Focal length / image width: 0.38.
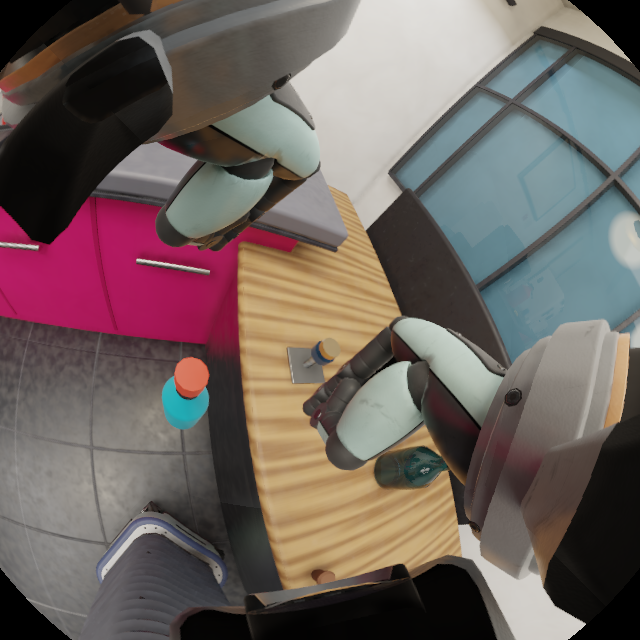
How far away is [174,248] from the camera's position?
0.608 meters

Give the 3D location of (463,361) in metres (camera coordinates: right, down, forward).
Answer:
(0.042, 0.012, 0.062)

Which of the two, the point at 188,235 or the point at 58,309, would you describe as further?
the point at 58,309

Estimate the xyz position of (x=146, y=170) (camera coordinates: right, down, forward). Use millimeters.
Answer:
(-358, -309, 347)

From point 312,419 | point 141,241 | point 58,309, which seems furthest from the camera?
point 58,309

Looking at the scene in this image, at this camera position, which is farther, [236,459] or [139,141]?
[236,459]

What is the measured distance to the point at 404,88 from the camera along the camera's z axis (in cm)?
102.5

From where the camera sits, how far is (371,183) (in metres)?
1.754

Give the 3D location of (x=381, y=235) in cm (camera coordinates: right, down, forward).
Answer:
(30.3, -41.6, 112.7)

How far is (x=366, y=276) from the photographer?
92.9cm

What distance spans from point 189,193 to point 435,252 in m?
0.976

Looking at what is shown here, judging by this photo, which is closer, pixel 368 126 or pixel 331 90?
pixel 331 90

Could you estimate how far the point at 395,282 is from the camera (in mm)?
1032

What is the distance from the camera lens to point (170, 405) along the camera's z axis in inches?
9.74

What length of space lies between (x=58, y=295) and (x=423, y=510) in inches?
59.00

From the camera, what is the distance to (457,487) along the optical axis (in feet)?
2.084

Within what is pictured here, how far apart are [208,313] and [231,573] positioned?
1225mm

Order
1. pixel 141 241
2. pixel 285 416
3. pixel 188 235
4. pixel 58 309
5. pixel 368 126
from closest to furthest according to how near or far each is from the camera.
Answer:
1. pixel 188 235
2. pixel 285 416
3. pixel 141 241
4. pixel 58 309
5. pixel 368 126

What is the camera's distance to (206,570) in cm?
42.7

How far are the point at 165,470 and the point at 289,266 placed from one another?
0.997 metres

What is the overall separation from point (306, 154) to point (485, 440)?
0.097 metres

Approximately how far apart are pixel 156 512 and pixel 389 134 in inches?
97.66

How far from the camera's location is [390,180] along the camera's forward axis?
1.581 m
